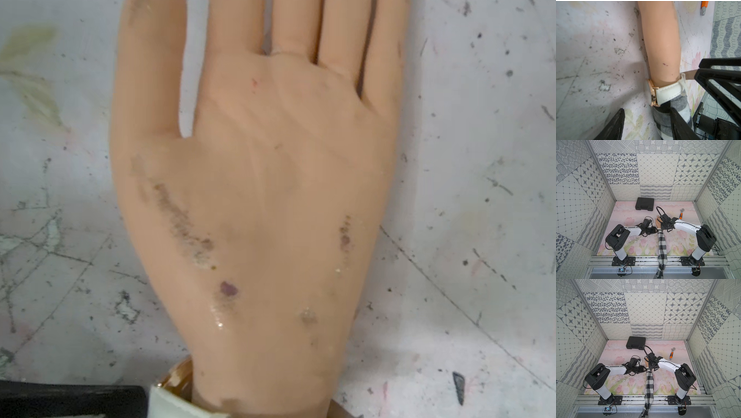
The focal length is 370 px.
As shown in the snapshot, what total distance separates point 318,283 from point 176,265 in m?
0.04

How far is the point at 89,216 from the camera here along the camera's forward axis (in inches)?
7.14

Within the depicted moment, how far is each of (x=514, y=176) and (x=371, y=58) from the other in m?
0.07

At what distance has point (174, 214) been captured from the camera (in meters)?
0.11

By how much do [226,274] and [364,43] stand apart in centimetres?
8.5

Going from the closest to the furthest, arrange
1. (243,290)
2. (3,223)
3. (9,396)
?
1. (243,290)
2. (9,396)
3. (3,223)

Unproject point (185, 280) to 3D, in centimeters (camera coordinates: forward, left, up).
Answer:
(11.0, 2.4, -1.9)

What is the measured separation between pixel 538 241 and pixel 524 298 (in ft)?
0.07

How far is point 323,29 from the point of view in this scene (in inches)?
5.03

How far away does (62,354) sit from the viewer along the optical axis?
188 mm

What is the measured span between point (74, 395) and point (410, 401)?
132mm

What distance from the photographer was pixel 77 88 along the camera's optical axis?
18.1cm

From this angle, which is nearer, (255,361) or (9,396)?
(255,361)

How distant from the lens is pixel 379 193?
0.12 meters

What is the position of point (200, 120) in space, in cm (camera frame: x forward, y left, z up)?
(12.3, 2.2, 2.5)

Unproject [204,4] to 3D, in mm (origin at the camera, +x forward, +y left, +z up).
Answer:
(161, 26, 74)

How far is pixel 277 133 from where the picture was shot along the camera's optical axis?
119 mm

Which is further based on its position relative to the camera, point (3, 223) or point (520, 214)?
point (3, 223)

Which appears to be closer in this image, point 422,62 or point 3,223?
point 422,62

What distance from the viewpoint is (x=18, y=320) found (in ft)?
0.64

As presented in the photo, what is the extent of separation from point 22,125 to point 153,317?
0.10 m

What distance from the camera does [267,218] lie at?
11.4 centimetres

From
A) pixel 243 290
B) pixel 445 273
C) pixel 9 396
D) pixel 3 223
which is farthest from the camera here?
pixel 3 223
